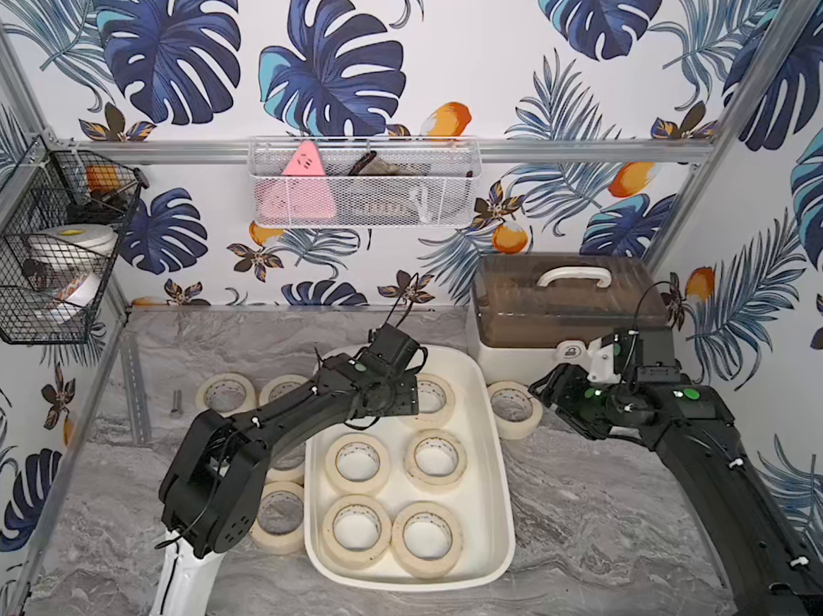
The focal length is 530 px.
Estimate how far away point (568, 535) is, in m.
0.900
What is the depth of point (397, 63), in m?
0.850
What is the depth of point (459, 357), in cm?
104.7
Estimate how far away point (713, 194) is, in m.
0.986
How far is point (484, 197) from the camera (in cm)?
104.3
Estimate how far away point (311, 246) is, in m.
1.140
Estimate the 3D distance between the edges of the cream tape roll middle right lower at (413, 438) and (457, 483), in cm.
11.0
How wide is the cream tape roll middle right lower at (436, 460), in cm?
12.0
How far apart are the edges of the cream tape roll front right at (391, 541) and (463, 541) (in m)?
0.118
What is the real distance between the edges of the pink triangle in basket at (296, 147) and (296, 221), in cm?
12.4
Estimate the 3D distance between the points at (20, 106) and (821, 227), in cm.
123.8
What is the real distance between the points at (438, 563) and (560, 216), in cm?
72.7
